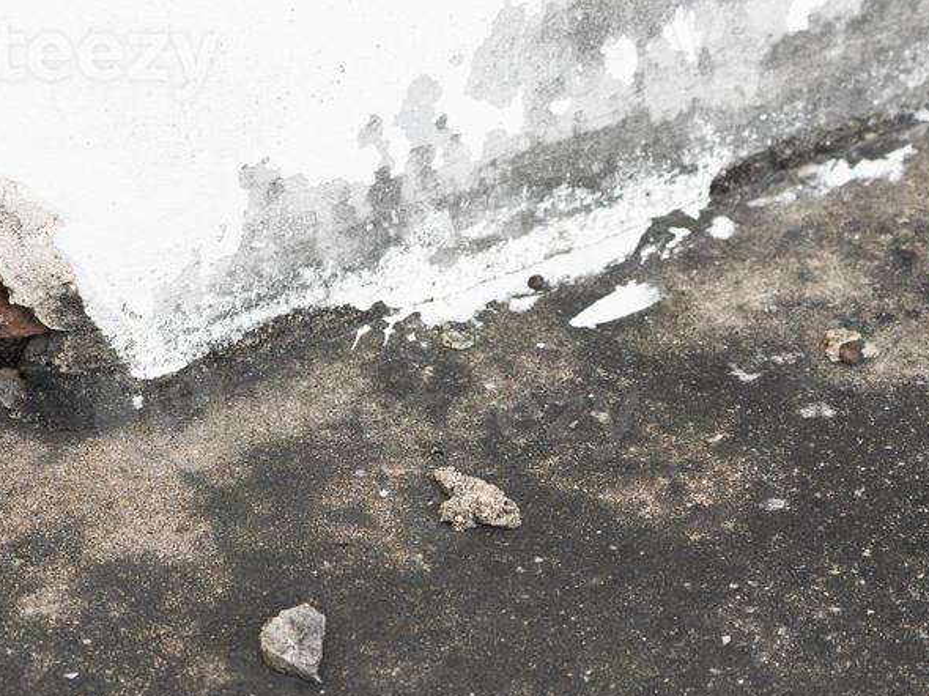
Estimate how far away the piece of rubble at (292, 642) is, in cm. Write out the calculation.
Edge pixels: (309, 602), (309, 682)
Physical span ≈ 13.0 cm
Span in pixels = 682 - 602 = 80 px
Focal length ≈ 2100 px
Depth = focal length * physical span / span in pixels = 2100 * 13.0 / 80 = 341.2 cm
